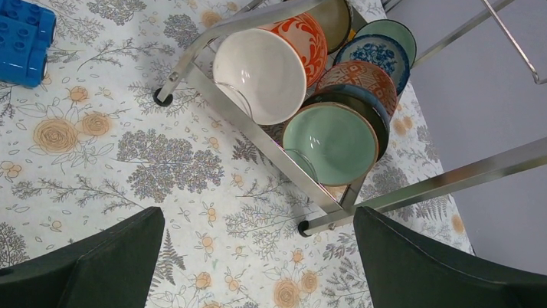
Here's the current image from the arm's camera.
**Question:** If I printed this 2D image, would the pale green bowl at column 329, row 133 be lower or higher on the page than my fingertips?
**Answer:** In the 2D image, the pale green bowl at column 329, row 133 appears higher than the fingertips.

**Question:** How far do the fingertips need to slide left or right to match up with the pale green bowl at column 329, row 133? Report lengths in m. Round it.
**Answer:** Just about 0.08 metres right.

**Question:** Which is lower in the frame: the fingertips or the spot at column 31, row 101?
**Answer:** The fingertips are lower in the frame.

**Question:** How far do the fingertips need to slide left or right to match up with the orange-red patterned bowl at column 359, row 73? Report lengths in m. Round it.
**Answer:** Just about 0.13 metres right.

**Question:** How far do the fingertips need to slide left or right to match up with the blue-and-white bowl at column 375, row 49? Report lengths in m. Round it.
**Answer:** Just about 0.17 metres right.

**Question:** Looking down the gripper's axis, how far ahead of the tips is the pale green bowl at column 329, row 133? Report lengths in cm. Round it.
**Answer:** About 22 centimetres along the axis.

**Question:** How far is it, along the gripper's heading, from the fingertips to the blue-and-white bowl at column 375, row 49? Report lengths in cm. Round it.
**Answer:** 38 centimetres forward.

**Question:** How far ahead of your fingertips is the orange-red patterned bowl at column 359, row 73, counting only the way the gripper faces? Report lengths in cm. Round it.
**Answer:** Roughly 29 centimetres ahead of the tips.

